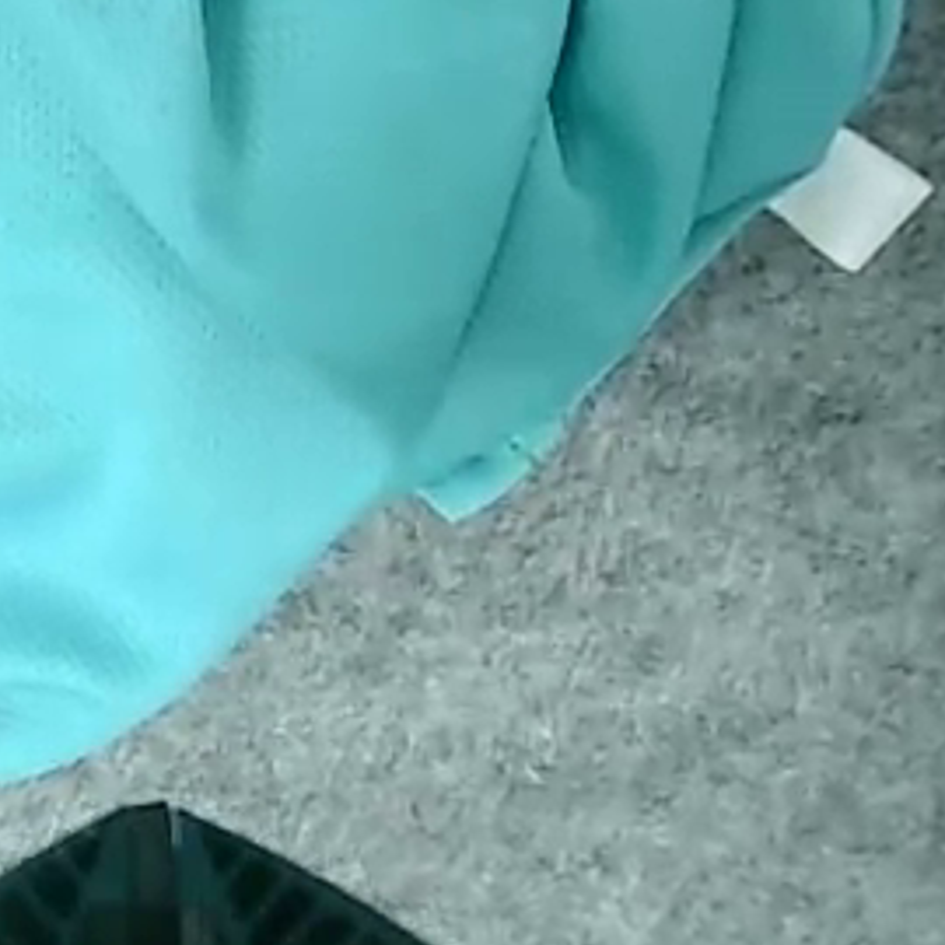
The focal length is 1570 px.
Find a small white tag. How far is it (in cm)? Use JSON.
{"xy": [859, 194], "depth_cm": 17.4}
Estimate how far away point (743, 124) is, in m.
0.165
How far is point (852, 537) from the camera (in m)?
0.203
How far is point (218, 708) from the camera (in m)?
0.210
